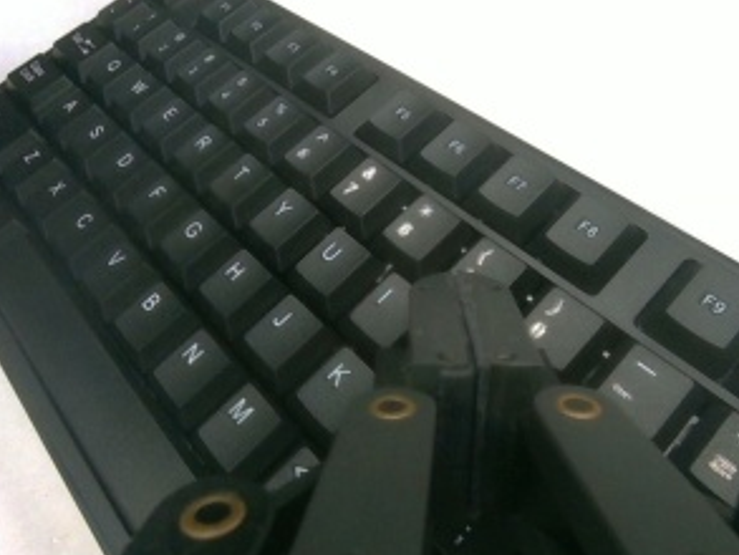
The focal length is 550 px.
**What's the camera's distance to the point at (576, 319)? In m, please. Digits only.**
0.104

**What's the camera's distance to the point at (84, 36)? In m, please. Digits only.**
0.196

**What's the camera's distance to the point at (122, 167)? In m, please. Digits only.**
0.157

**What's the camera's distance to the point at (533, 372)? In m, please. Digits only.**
0.072

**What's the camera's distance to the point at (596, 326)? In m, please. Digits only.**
0.102

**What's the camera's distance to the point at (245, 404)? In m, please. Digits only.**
0.113

